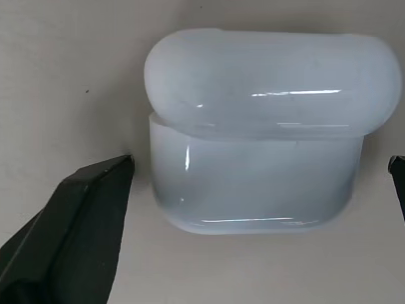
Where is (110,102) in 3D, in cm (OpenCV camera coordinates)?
(-2.4, -1.3, 10.3)

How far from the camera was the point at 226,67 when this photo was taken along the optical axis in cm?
7.5

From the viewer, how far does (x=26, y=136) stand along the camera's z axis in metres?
0.105

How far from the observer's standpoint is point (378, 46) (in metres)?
0.080

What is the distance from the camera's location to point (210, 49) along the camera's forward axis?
7.6 cm

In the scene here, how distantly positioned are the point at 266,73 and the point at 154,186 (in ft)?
0.123

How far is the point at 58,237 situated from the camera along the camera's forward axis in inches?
2.57

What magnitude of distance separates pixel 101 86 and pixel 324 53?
0.182 feet

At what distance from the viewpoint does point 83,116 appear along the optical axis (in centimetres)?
10.4

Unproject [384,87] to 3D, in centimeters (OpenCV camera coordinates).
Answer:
(3.7, -1.3, 7.7)

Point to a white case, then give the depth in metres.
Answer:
(268, 143), 0.081 metres

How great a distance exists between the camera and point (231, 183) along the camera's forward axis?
0.086 meters

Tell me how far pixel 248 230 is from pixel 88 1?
6.5cm

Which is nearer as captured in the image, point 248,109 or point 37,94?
point 248,109

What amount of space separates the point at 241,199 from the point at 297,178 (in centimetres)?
1.3

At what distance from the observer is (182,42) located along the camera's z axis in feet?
0.254
